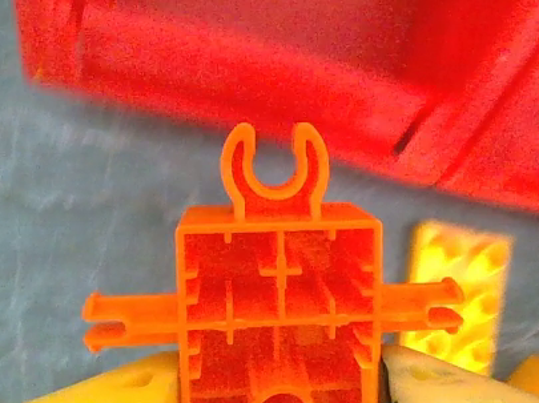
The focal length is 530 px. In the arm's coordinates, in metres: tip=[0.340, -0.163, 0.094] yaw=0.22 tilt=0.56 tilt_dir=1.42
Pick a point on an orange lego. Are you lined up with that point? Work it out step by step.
Orange lego: pixel (278, 314)
Going straight down, the gripper lands at: (287, 375)
Error right in the picture ≈ -0.004 m
Error up in the picture ≈ 0.014 m
Picture right, in the arm's axes = (cos(yaw), sin(yaw)) = (cos(0.22), sin(0.22)) = (0.976, 0.218)
Picture up, in the arm's axes = (-sin(yaw), cos(yaw)) = (-0.218, 0.976)
Move = error right * picture right + error up * picture up = -0.004 * (0.976, 0.218) + 0.014 * (-0.218, 0.976) = (-0.007, 0.013) m
Target = tip + move = (0.340, -0.163) + (-0.007, 0.013) = (0.333, -0.150) m
Length of the move = sqrt((-0.007)^2 + 0.013^2) = 0.015 m
Lined up (within 0.02 m)? 0.015 < 0.02, so yes
